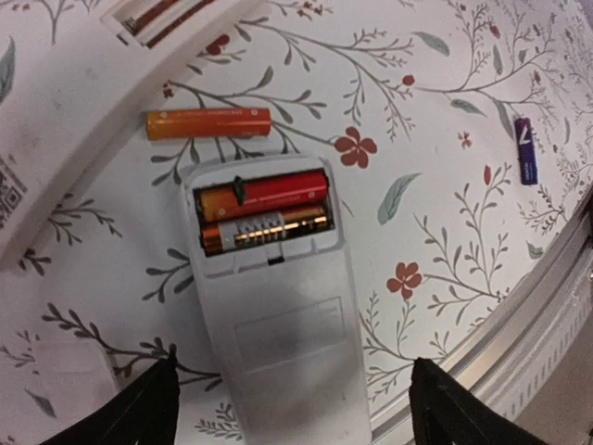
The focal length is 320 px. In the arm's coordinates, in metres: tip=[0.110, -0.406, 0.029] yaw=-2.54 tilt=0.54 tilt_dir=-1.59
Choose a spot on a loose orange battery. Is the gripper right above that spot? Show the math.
Loose orange battery: at (208, 121)
Spot straight below the gripper: (287, 367)
Error right in the picture ≈ -0.024 m
Error up in the picture ≈ 0.085 m
Picture right, in the arm's axes = (cos(yaw), sin(yaw)) = (cos(-2.54), sin(-2.54)) = (-0.824, -0.566)
Picture up, in the arm's axes = (-sin(yaw), cos(yaw)) = (0.566, -0.824)
Move = error right · picture right + error up · picture up = -0.024 · (-0.824, -0.566) + 0.085 · (0.566, -0.824) = (0.068, -0.056) m
Goal = tip + move = (0.110, -0.406) + (0.068, -0.056) = (0.178, -0.462) m
Length of the move = √(0.068² + (-0.056)²) = 0.088 m
Lined up (within 0.02 m)? 0.088 ≥ 0.02, so no
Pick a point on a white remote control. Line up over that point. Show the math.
White remote control: at (278, 335)
Spot straight below the gripper: (287, 367)
Error right in the picture ≈ -0.003 m
Error up in the picture ≈ 0.013 m
Picture right, in the arm's axes = (cos(yaw), sin(yaw)) = (cos(-2.54), sin(-2.54)) = (-0.824, -0.566)
Picture up, in the arm's axes = (-sin(yaw), cos(yaw)) = (0.566, -0.824)
Move = error right · picture right + error up · picture up = -0.003 · (-0.824, -0.566) + 0.013 · (0.566, -0.824) = (0.010, -0.009) m
Goal = tip + move = (0.110, -0.406) + (0.010, -0.009) = (0.120, -0.415) m
Length of the move = √(0.010² + (-0.009)²) = 0.013 m
Lined up before the move (within 0.02 m)? 0.013 < 0.02, so yes
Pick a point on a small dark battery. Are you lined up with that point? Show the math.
Small dark battery: at (525, 148)
Spot straight below the gripper: (287, 367)
Error right in the picture ≈ 0.159 m
Error up in the picture ≈ 0.094 m
Picture right, in the arm's axes = (cos(yaw), sin(yaw)) = (cos(-2.54), sin(-2.54)) = (-0.824, -0.566)
Picture up, in the arm's axes = (-sin(yaw), cos(yaw)) = (0.566, -0.824)
Move = error right · picture right + error up · picture up = 0.159 · (-0.824, -0.566) + 0.094 · (0.566, -0.824) = (-0.078, -0.167) m
Goal = tip + move = (0.110, -0.406) + (-0.078, -0.167) = (0.032, -0.573) m
Length of the move = √((-0.078)² + (-0.167)²) = 0.184 m
Lined up (within 0.02 m)? 0.184 ≥ 0.02, so no
